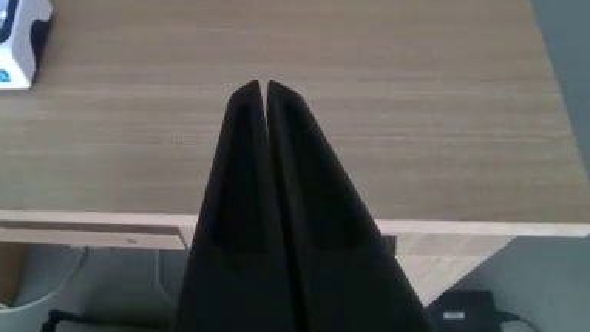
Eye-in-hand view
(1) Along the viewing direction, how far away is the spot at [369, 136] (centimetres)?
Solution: Around 44.6 centimetres
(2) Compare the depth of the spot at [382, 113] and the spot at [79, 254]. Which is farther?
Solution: The spot at [79, 254]
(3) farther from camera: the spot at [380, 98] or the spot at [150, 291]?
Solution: The spot at [150, 291]
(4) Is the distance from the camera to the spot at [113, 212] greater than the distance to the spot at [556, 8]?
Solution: No
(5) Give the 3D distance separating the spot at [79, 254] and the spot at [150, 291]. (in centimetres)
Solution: Around 18.8 centimetres
